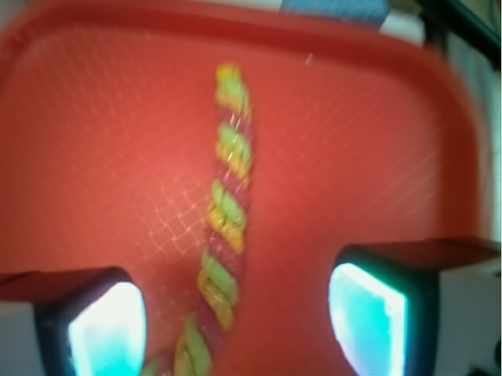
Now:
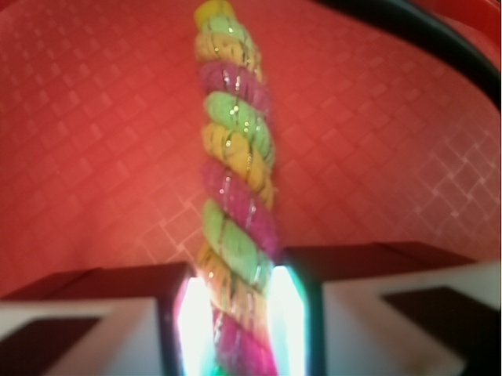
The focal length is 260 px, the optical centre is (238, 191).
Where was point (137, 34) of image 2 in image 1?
[168, 77]
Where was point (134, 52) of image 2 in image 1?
[166, 89]
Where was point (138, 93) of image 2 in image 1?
[168, 116]
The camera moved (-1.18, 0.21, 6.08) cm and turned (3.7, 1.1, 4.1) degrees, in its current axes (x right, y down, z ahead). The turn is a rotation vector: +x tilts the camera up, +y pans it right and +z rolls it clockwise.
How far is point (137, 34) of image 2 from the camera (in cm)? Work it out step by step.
In image 1: (168, 77)
Lens distortion: too large to triangulate
Depth by eye ~ 8.5 cm
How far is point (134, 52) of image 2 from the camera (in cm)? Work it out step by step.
In image 1: (166, 89)
Lens distortion: too large to triangulate
Depth by eye ~ 8.3 cm
